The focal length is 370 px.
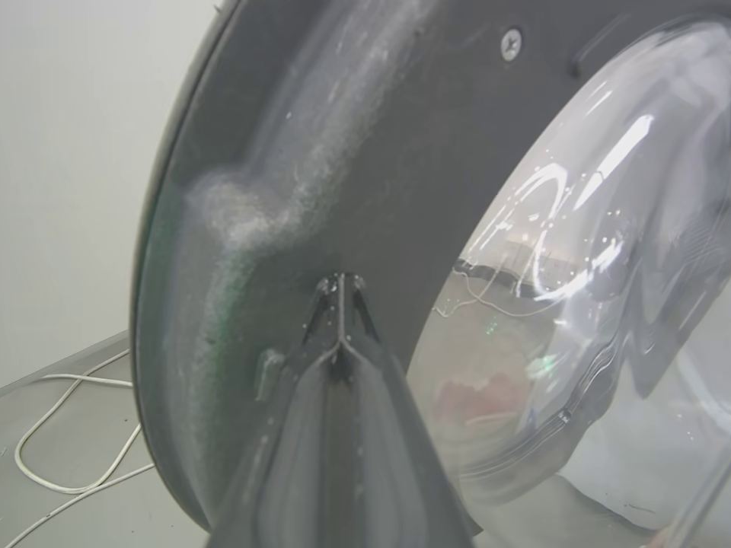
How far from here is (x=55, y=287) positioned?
0.672 m

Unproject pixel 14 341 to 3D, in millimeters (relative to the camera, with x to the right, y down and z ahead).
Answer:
(-662, 128, 654)

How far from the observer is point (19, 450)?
63.2cm

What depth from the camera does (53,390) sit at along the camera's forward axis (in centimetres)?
75.8

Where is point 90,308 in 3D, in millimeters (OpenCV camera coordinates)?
(-571, 73, 739)

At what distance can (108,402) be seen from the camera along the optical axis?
2.436 feet

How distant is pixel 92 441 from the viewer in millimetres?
663

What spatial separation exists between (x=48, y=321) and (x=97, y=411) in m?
0.203

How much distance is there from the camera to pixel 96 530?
0.536m

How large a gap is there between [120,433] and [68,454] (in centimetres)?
8.8

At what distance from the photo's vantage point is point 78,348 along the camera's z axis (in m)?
0.753

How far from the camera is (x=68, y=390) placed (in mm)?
758

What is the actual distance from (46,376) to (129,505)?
1.362 feet

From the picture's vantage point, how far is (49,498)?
566mm

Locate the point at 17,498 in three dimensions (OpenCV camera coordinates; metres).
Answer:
(-0.565, 0.367, 0.560)
